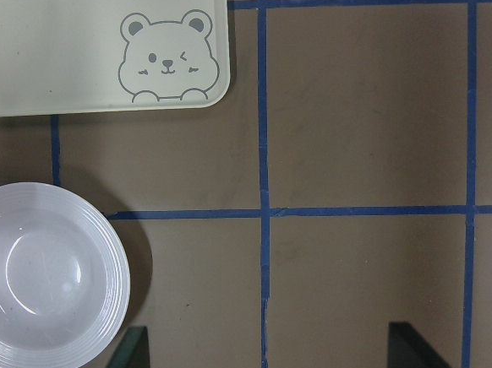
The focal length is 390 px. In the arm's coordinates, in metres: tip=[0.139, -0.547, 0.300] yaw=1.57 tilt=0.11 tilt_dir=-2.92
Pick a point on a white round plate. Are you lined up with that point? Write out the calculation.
White round plate: pixel (47, 273)
Spot straight below the gripper: (254, 240)
Gap right in the image ≈ -0.247 m
Gap up in the image ≈ -0.033 m
Image right, in the arm's axes = (cos(yaw), sin(yaw)) = (cos(1.57), sin(1.57)) = (0.001, 1.000)
Image up, in the arm's axes = (-sin(yaw), cos(yaw)) = (-1.000, 0.001)
Move = gap right · image right + gap up · image up = -0.247 · (0.001, 1.000) + (-0.033) · (-1.000, 0.001) = (0.033, -0.247) m
Target = tip + move = (0.139, -0.547) + (0.033, -0.247) = (0.172, -0.794) m
Length of the move = √(0.033² + (-0.247)²) = 0.249 m
Lined up (within 0.02 m)? 0.249 ≥ 0.02, so no
